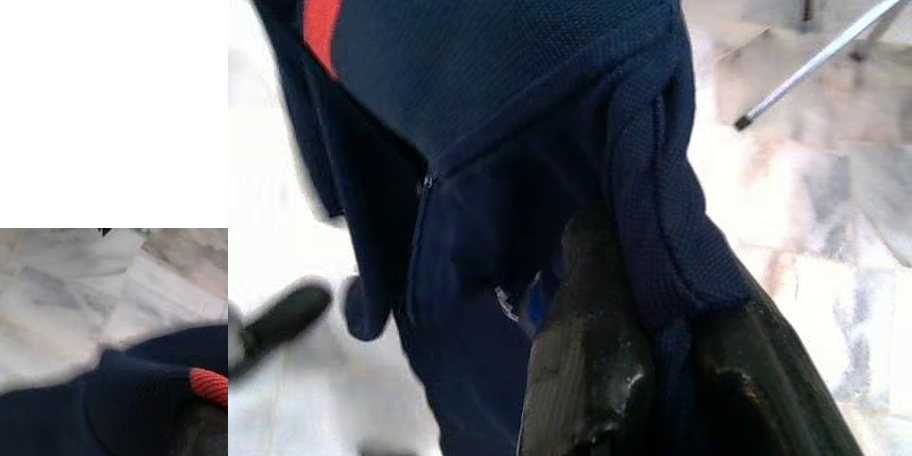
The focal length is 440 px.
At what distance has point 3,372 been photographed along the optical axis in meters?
0.97

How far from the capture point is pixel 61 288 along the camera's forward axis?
1155 millimetres

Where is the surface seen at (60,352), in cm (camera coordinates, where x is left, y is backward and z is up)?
(11.6, -102.2, -2.5)

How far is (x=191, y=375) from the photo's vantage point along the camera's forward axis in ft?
0.28

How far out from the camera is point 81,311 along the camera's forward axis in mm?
1112

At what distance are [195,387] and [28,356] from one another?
3.091 ft

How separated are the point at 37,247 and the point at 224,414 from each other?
1.21 metres

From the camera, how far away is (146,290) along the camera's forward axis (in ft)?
3.95

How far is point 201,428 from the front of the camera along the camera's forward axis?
7.0 cm

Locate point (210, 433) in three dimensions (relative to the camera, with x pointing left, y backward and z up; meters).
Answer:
(-0.016, -0.069, -0.015)

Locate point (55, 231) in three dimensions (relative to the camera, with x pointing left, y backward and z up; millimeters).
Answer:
(152, -1292, 303)

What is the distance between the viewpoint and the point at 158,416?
0.09m

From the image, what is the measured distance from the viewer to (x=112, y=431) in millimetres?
113

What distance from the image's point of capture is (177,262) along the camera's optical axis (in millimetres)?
1303
